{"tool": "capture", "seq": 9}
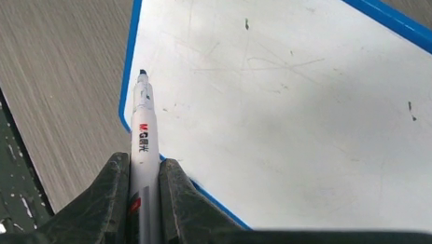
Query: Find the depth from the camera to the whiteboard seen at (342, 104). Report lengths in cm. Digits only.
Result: 19.9
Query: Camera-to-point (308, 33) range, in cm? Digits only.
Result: 18.7
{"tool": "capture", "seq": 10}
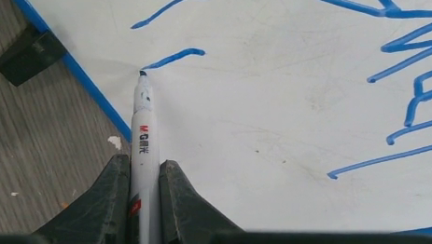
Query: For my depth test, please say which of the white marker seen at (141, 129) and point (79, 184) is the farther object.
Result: point (79, 184)
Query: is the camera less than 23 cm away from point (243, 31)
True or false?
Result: True.
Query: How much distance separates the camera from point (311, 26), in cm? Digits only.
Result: 16.4
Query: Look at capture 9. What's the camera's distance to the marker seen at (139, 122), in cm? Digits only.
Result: 14.4
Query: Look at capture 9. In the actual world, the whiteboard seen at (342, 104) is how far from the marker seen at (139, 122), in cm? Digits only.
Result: 10.2
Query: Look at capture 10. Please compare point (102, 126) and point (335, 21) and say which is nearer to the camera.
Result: point (335, 21)
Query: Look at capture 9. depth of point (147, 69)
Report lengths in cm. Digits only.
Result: 26.2
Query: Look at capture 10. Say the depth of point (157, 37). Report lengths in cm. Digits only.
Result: 17.3
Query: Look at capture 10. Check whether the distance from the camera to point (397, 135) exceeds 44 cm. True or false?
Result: False.
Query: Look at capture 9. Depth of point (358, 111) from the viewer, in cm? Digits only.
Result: 19.7
